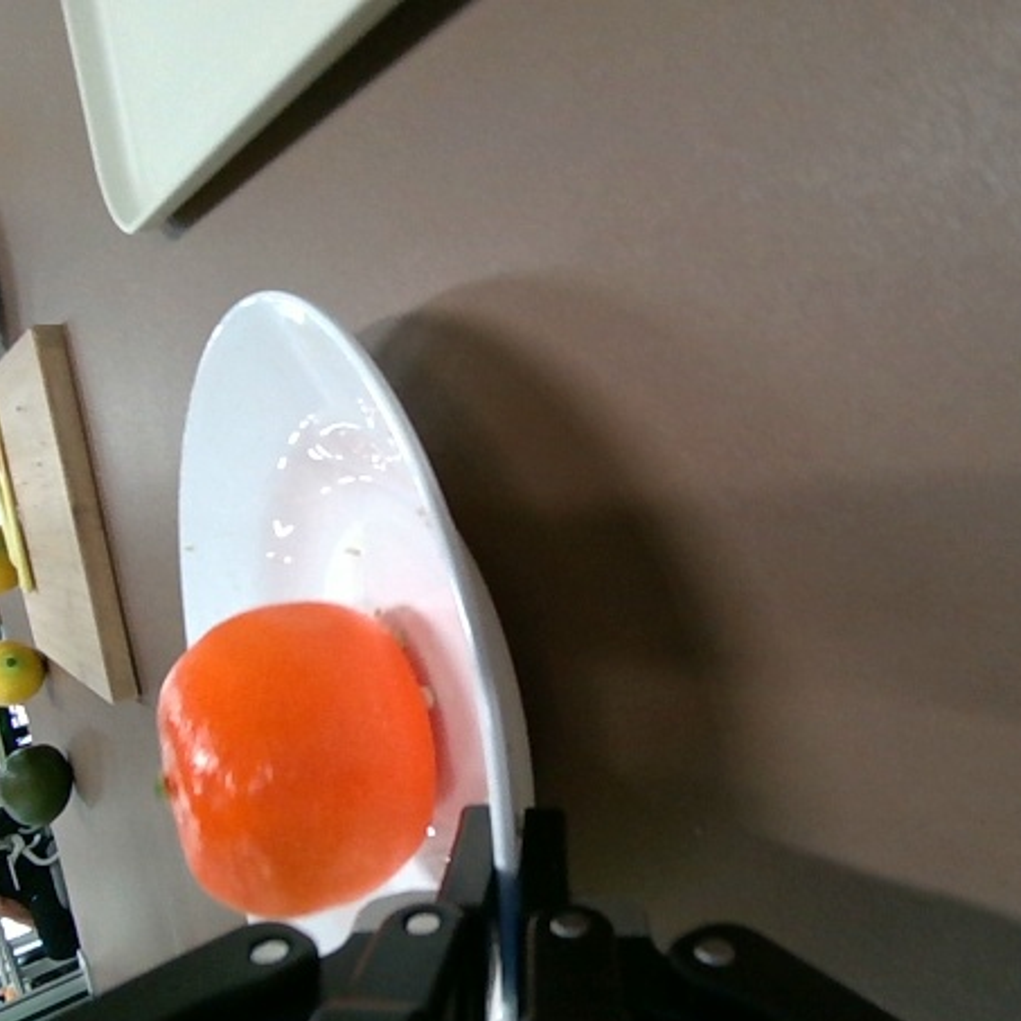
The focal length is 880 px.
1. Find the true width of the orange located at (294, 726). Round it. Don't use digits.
Six centimetres.
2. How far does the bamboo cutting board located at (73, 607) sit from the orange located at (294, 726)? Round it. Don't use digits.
Forty-nine centimetres.
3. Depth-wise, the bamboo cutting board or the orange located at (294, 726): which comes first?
The orange.
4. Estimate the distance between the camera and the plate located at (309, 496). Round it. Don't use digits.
Twenty-four centimetres.
